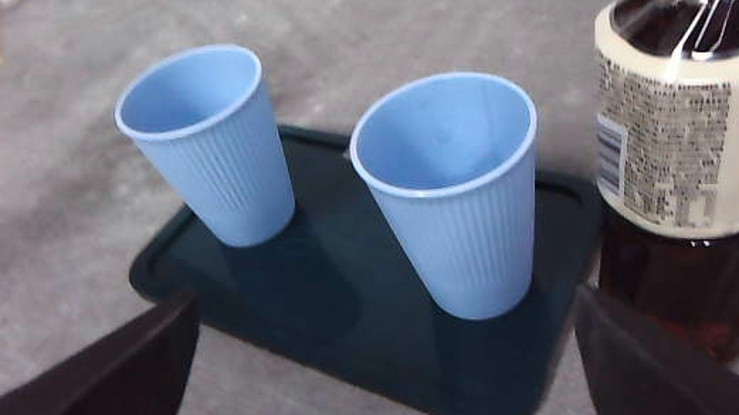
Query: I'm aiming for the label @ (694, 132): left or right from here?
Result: Right.
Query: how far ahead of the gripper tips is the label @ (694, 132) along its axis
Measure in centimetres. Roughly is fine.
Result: 8 cm.
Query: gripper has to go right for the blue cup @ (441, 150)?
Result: Yes.
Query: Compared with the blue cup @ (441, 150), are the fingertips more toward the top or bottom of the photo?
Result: Bottom.
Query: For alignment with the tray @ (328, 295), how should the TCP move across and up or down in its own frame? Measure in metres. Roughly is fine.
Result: Left 0.03 m, down 0.13 m.
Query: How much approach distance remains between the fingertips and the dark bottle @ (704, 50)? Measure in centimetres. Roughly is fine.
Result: 8 cm.
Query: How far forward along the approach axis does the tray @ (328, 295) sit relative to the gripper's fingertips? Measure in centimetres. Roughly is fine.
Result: 21 cm.
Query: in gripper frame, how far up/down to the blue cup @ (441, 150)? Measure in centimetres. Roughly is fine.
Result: Down 5 cm.
